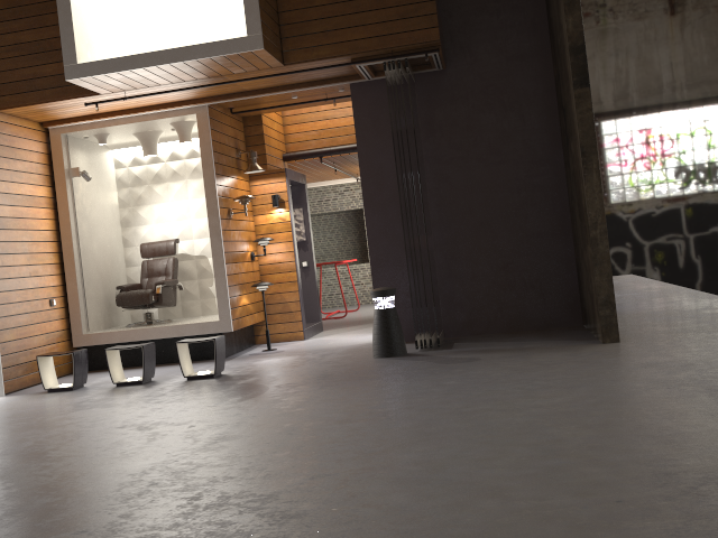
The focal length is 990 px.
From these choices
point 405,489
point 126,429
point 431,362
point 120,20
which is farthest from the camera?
point 120,20

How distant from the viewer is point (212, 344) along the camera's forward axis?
11805 mm

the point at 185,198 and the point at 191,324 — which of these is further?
the point at 185,198

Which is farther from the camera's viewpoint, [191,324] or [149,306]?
[149,306]

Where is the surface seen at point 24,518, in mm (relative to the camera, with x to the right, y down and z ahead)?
(-1561, 1166, 4545)

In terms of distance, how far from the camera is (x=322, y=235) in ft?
72.2

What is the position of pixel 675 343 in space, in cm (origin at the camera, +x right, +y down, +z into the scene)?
(268, 63, 868)

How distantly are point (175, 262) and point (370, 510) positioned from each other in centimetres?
916

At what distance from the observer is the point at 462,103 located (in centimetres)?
1130

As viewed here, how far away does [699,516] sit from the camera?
3.62 m

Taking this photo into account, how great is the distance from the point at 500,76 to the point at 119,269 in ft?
18.5

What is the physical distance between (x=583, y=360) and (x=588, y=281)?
6.13 ft

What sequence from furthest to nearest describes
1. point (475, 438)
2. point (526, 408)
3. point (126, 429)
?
point (126, 429), point (526, 408), point (475, 438)

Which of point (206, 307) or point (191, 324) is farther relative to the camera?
point (206, 307)

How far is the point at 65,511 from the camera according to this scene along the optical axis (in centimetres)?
460

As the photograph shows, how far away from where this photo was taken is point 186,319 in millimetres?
12650

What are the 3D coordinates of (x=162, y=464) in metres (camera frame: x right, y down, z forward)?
(-1.11, 1.10, 5.53)

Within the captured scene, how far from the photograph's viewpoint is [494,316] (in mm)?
11318

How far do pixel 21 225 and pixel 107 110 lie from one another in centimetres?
168

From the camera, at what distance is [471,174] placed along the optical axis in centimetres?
1131

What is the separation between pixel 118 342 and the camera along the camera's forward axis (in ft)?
38.6

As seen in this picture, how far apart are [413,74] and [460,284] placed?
94.6 inches

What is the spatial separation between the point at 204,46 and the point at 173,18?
2.04m
